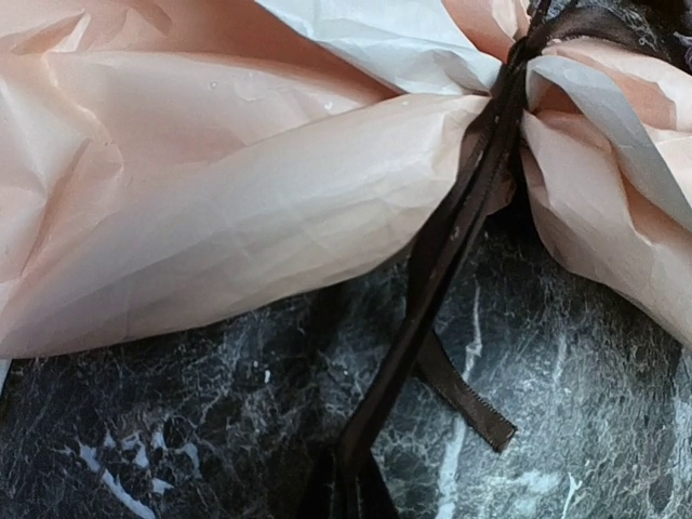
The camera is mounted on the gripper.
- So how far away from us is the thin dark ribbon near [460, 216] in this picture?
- 9.0 centimeters.
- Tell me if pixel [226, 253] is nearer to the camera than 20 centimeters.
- Yes.
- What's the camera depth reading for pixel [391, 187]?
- 6.8 centimeters.
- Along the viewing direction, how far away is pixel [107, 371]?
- 10.5 centimeters.
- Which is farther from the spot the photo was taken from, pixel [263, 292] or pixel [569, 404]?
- Pixel [569, 404].
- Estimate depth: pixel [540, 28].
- 7.8 centimeters.
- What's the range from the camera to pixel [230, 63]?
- 7.4 centimeters.
